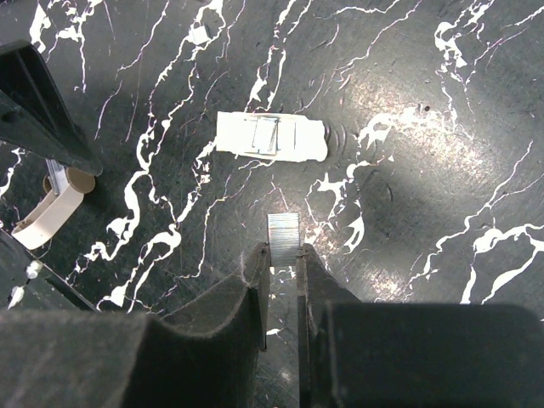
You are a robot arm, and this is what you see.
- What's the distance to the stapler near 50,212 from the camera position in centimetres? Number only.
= 27.7
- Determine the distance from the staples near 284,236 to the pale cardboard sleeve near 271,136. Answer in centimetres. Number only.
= 13.0
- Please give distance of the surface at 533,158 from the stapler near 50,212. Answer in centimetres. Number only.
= 33.3
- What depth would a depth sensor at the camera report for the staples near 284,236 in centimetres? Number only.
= 14.3
